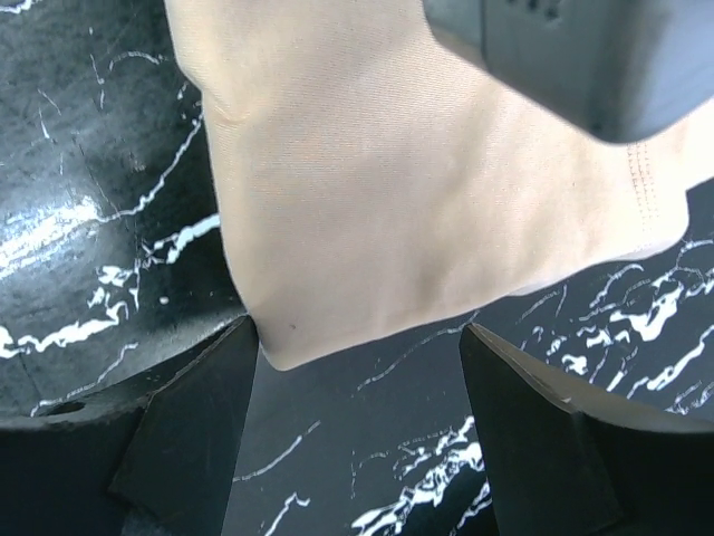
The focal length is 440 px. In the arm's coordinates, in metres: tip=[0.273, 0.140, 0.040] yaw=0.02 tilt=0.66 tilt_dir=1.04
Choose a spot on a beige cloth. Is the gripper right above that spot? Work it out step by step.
Beige cloth: at (397, 192)
Spot straight below the gripper: (339, 311)
Error right in the picture ≈ 0.023 m
Error up in the picture ≈ 0.044 m
Picture right, in the arm's axes = (cos(yaw), sin(yaw)) = (cos(0.02), sin(0.02)) = (1.000, 0.020)
Picture up, in the arm's axes = (-sin(yaw), cos(yaw)) = (-0.020, 1.000)
Move = error right · picture right + error up · picture up = 0.023 · (1.000, 0.020) + 0.044 · (-0.020, 1.000) = (0.022, 0.044) m
Target = tip + move = (0.273, 0.140) + (0.022, 0.044) = (0.295, 0.184) m
Distance to move = √(0.022² + 0.044²) = 0.049 m
Lined up (within 0.02 m)? 0.049 ≥ 0.02, so no
